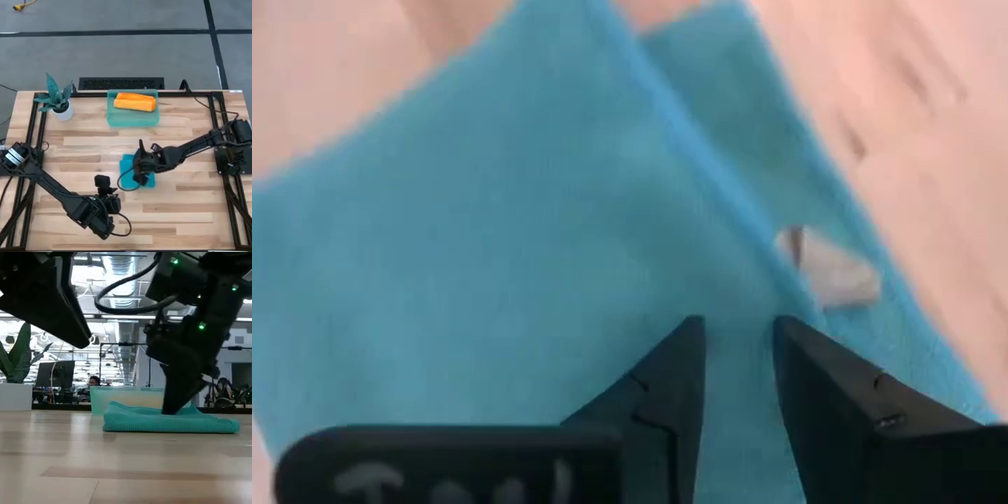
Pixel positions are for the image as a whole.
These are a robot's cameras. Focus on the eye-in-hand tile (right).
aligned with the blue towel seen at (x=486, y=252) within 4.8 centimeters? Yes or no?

No

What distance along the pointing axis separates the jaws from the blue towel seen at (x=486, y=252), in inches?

Approx. 0.9 inches

